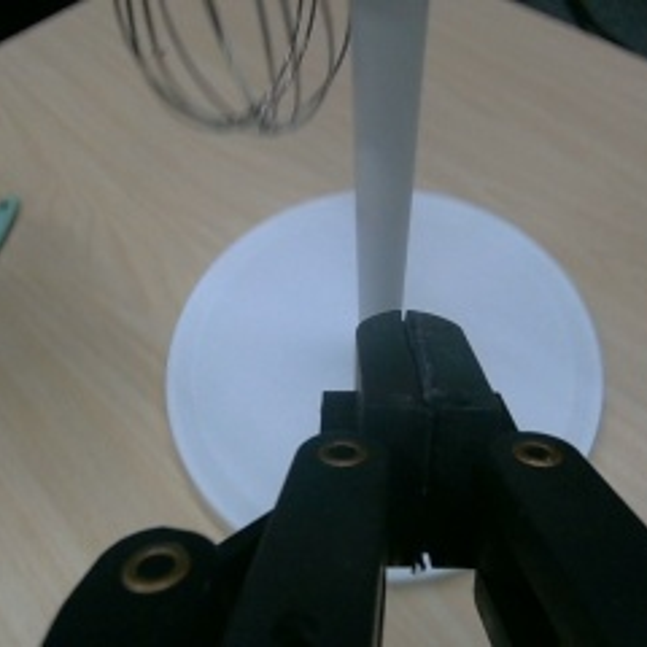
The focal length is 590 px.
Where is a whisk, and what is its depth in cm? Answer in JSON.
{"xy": [241, 60], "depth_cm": 43.2}
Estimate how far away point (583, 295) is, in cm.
31.0
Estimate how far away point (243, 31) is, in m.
0.452
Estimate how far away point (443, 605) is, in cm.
23.6
